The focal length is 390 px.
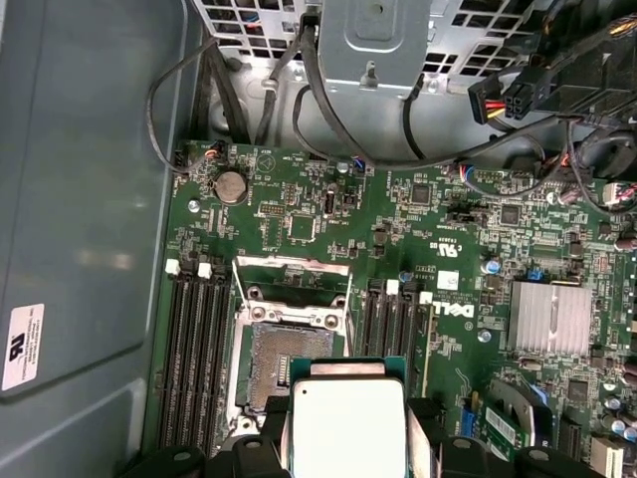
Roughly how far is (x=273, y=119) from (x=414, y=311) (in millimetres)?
162

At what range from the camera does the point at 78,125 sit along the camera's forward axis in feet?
0.545

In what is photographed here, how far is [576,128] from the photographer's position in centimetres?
26.1

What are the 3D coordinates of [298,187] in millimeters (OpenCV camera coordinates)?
(-13, -37, 258)

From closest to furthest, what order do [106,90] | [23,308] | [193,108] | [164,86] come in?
[23,308]
[106,90]
[164,86]
[193,108]

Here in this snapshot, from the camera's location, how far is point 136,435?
0.830ft

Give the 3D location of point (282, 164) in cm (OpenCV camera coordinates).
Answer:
(-2.4, -5.2, 25.9)

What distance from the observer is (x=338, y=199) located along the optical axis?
255 mm

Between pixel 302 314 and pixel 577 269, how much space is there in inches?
6.95

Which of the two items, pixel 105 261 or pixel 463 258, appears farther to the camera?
pixel 463 258

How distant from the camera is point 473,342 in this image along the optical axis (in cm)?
24.9

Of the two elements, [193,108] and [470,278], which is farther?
[193,108]

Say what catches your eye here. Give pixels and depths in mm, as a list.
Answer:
- cpu cover [294, 267]: 256 mm

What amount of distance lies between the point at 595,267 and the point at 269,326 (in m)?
0.211

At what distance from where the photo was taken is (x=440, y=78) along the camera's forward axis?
26.7 cm

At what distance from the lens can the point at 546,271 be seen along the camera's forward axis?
24.9cm

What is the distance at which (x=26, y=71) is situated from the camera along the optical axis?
0.137 metres

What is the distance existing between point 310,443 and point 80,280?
12.7 cm
